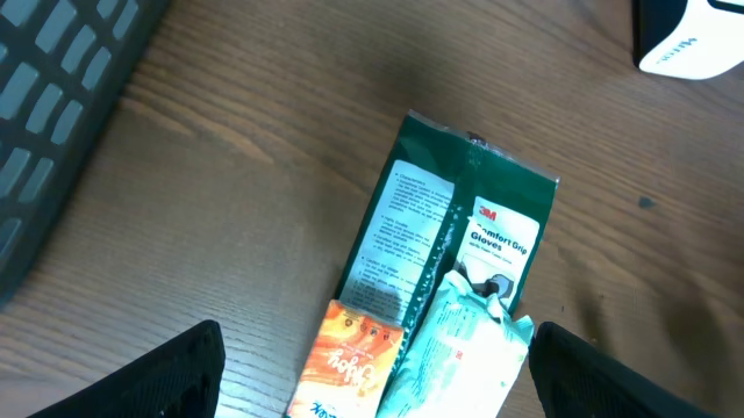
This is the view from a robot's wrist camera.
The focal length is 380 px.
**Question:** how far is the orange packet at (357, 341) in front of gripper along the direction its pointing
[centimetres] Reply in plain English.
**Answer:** Moving straight along its axis, the tool tip reaches the level of the orange packet at (357, 341) after 10cm.

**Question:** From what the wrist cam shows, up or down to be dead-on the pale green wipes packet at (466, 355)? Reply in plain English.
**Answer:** To face the pale green wipes packet at (466, 355) head-on, the arm should shift in its camera frame down.

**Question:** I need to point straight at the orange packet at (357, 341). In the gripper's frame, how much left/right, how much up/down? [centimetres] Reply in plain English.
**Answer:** The sideways and vertical offset from the gripper's axis to the orange packet at (357, 341) is 1cm to the left and 10cm down.

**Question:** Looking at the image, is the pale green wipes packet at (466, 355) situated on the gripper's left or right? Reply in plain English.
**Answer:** Relative to the gripper, the pale green wipes packet at (466, 355) is on the right.

